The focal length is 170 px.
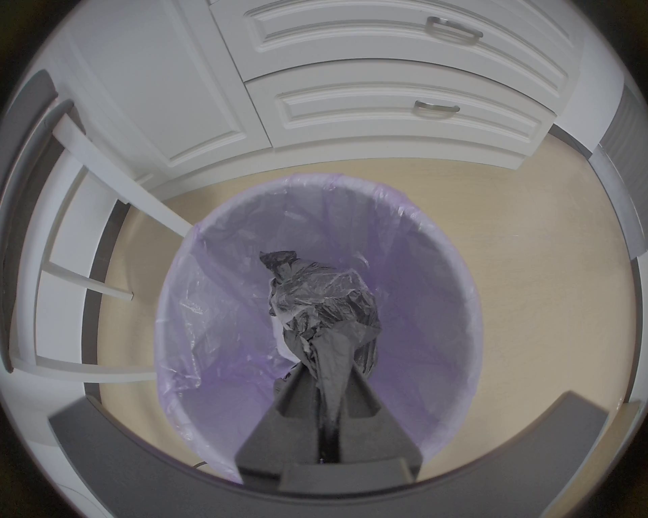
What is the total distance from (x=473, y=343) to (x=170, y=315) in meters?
0.211

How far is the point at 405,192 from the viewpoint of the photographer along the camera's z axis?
39.1cm

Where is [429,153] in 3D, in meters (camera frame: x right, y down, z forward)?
(0.296, -0.300, 0.401)

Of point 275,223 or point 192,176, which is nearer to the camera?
point 275,223

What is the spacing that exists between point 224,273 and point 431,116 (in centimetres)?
50.6

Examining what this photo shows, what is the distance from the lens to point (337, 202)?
0.132 metres

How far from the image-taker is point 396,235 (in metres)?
0.120

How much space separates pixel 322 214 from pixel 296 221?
0.024 meters

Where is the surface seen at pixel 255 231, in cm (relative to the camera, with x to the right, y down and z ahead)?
(-6.2, -2.5, 14.9)

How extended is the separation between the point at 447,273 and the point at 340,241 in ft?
0.306

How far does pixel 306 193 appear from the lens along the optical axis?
13.2cm

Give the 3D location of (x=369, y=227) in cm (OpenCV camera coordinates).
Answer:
(3.6, -2.6, 13.4)

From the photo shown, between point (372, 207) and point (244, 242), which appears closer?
point (372, 207)

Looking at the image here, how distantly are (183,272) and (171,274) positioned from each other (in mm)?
10

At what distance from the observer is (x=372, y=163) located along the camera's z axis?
44.0 cm

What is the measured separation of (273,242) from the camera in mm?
160

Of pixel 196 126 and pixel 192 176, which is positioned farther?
pixel 192 176

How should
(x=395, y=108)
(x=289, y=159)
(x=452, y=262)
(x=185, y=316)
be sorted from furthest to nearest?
(x=289, y=159)
(x=395, y=108)
(x=185, y=316)
(x=452, y=262)

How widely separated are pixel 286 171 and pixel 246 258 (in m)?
0.406

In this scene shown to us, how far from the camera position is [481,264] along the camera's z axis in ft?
0.995

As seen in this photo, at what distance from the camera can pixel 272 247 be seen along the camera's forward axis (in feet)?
0.528

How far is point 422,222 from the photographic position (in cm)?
10.2

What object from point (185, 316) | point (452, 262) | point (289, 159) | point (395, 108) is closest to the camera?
point (452, 262)
